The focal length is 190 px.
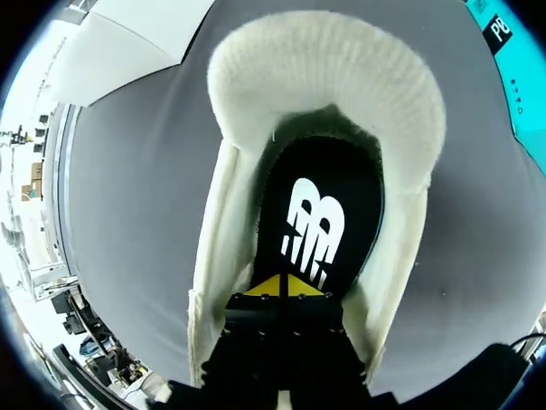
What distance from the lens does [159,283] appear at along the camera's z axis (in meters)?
0.192

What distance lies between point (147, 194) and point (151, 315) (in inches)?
7.58

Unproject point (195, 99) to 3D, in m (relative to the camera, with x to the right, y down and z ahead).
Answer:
(-0.076, -0.101, 0.151)

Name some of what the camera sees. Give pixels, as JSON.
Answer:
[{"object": "black insole", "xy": [318, 219]}, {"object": "padded white collar", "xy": [329, 68]}]

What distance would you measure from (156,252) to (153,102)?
175 millimetres

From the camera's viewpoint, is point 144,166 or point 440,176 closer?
point 440,176

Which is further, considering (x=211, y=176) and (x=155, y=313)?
(x=155, y=313)

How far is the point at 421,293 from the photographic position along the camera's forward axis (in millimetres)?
115

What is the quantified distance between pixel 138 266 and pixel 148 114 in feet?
0.636

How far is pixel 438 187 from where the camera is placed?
0.346ft

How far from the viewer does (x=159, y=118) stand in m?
0.166

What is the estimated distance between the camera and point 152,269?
19.2 centimetres

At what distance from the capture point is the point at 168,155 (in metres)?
0.165

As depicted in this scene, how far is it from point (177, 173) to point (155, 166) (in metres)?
0.036

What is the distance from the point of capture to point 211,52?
0.467ft

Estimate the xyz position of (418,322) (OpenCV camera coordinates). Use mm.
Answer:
(140, 116, 117)

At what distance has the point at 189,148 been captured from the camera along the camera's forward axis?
157mm

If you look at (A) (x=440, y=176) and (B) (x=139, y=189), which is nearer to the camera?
(A) (x=440, y=176)
